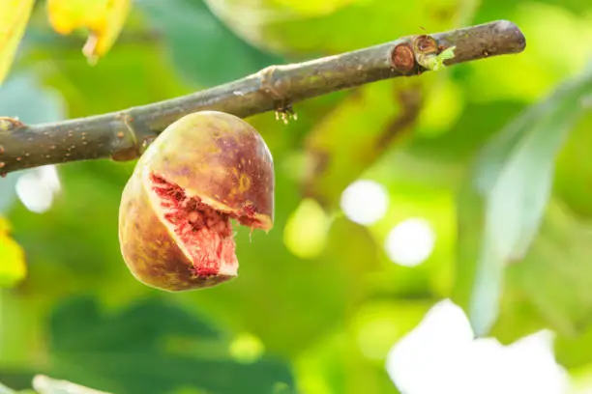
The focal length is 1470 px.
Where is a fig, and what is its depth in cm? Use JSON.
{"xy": [194, 202], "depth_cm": 39.0}
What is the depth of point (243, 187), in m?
0.384
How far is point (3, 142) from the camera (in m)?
0.389
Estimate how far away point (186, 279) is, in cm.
39.1
